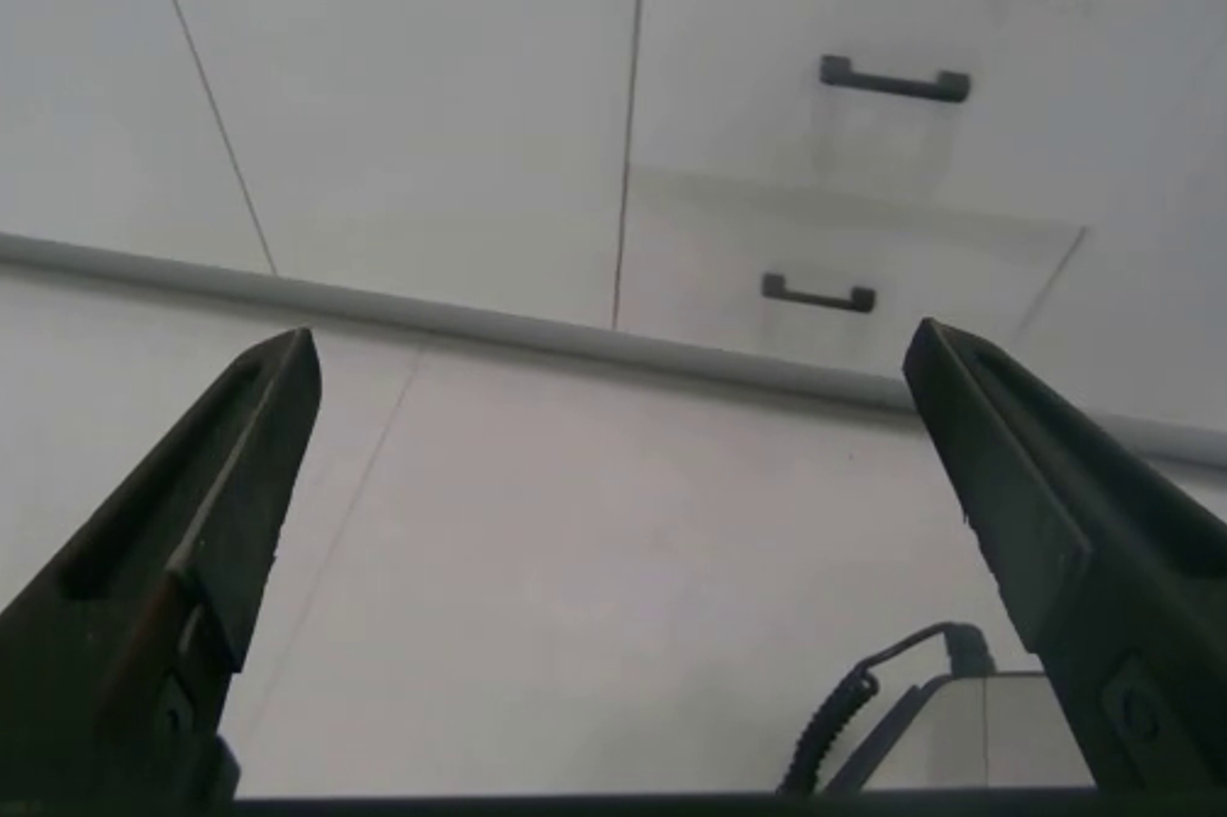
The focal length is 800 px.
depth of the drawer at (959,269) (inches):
27
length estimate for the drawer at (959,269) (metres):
0.36
